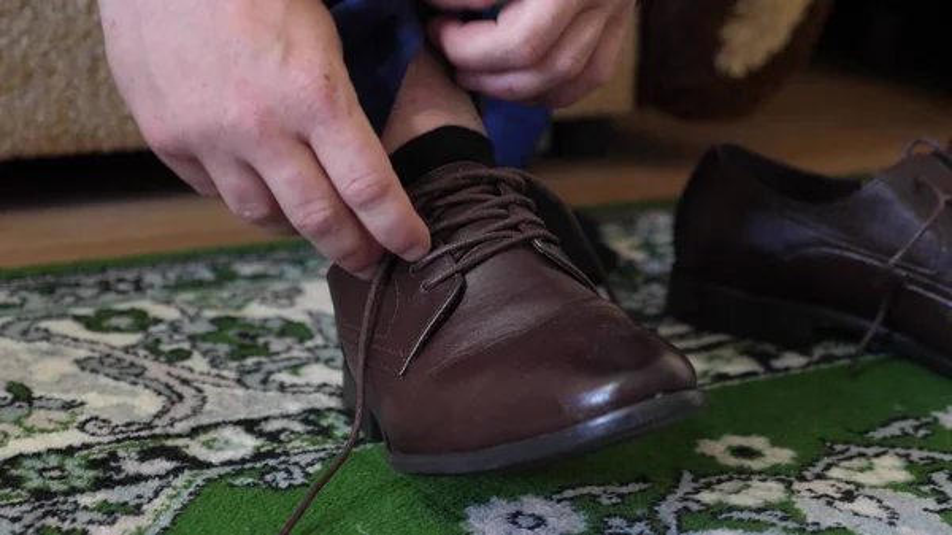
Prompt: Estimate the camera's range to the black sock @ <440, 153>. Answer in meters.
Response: 0.794

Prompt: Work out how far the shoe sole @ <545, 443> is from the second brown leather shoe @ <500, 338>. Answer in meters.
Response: 0.062

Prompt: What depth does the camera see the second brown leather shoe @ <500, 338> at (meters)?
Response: 0.738

